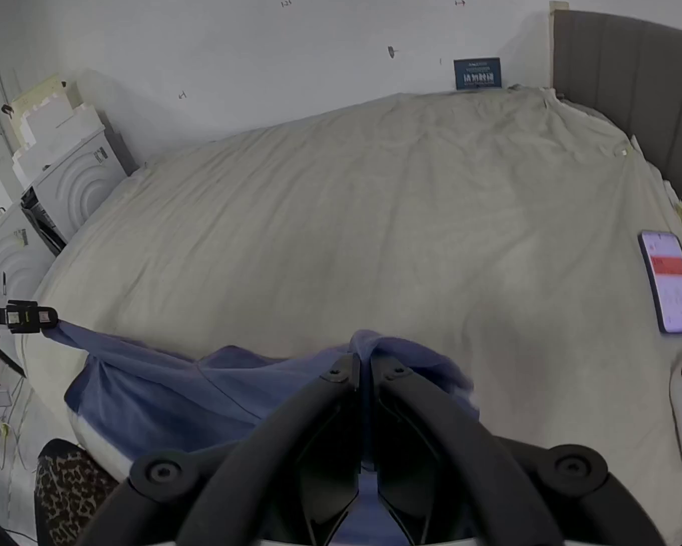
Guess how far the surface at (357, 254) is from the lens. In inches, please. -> Maybe 16.0 in.
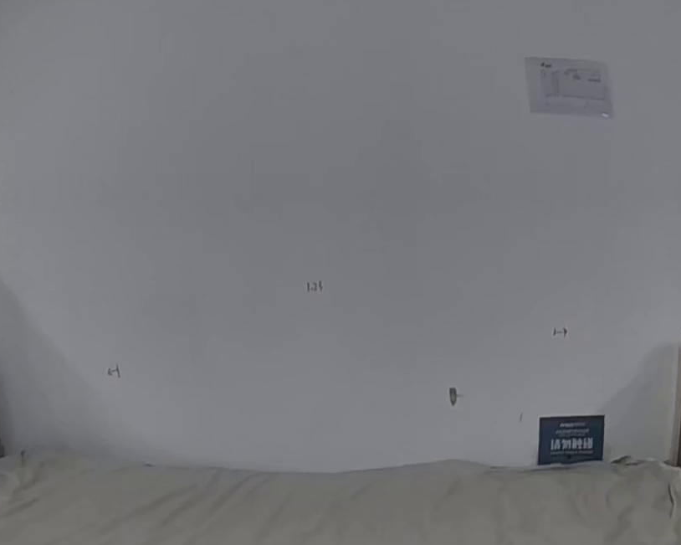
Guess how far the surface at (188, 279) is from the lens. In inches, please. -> Maybe 49.9 in.
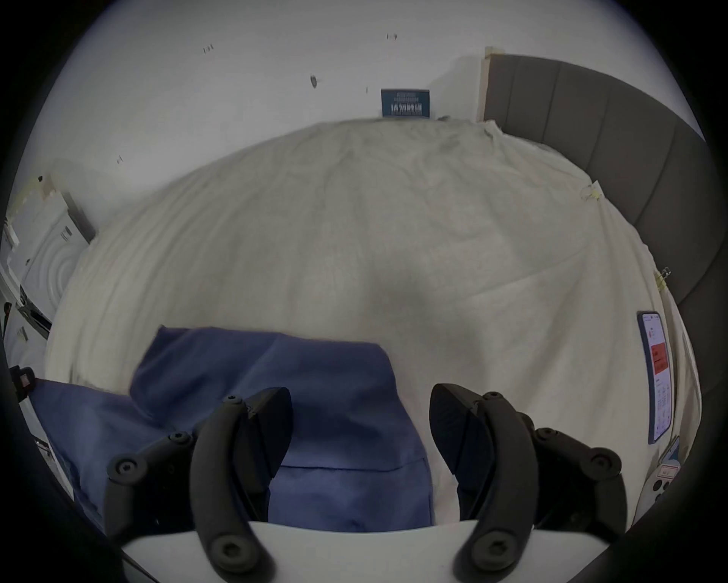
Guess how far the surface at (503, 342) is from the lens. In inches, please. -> Maybe 5.0 in.
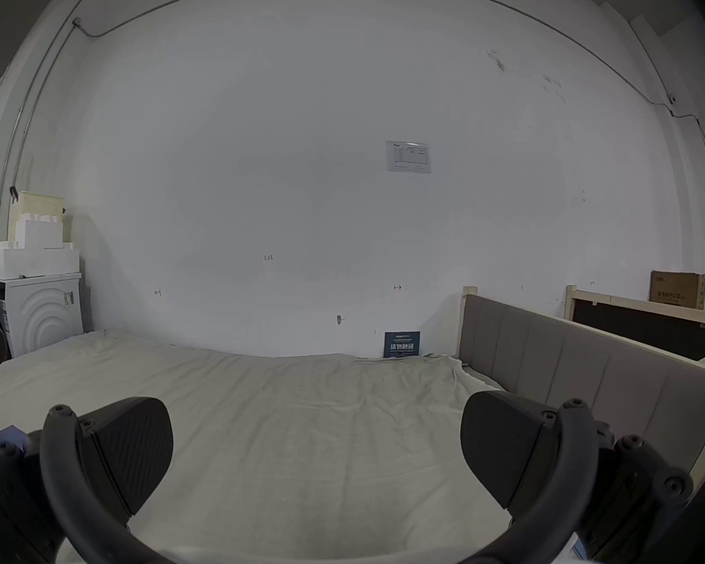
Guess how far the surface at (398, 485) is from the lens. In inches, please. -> Maybe 17.2 in.
